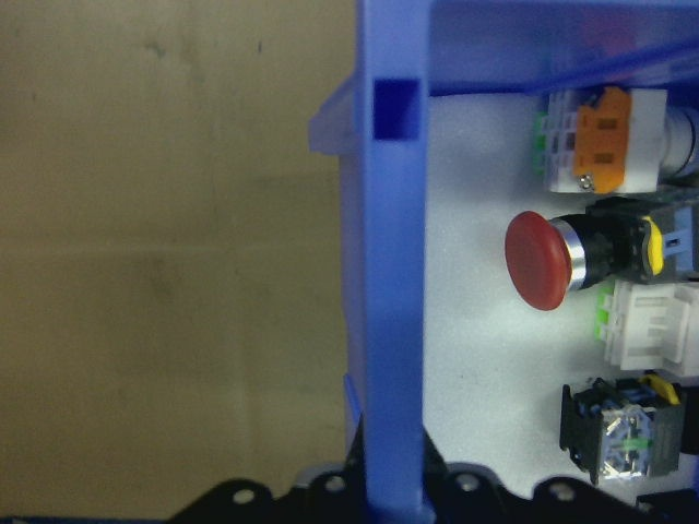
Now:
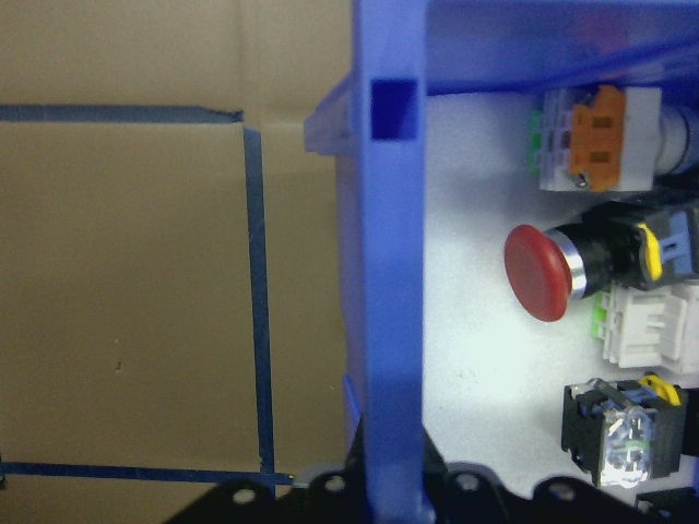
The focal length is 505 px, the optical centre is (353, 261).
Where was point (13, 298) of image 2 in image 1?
out of view
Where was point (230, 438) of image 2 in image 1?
out of view
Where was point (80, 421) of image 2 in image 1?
out of view
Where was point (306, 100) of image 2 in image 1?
out of view
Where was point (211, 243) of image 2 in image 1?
out of view
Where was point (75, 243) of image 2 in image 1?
out of view
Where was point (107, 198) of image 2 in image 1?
out of view
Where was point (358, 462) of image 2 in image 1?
on the gripper
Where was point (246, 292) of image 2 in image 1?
out of view
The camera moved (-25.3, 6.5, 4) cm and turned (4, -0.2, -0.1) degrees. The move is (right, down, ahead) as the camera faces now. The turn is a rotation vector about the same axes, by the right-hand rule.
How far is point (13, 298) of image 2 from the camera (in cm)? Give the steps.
Same point in image 1: out of view, so can't triangulate
Estimated depth ≈ 32.4 cm
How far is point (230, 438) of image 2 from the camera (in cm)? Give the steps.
Same point in image 1: out of view, so can't triangulate
Estimated depth ≈ 34.1 cm
